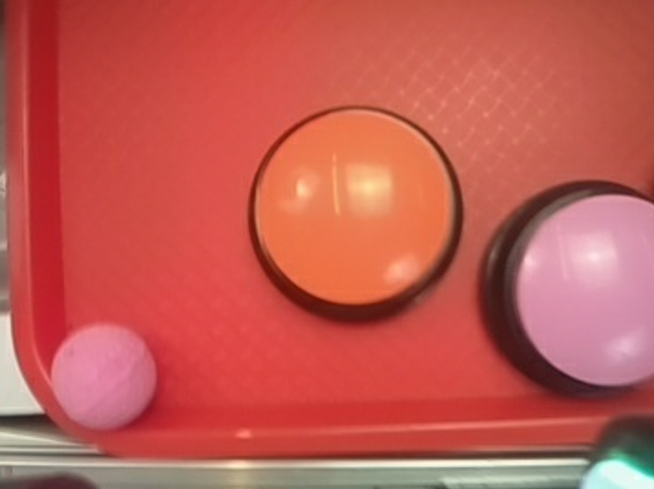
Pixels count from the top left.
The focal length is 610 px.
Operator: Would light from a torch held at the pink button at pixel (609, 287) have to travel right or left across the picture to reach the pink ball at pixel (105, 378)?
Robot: Left
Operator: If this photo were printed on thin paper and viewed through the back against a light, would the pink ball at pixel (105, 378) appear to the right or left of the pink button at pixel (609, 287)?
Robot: Right
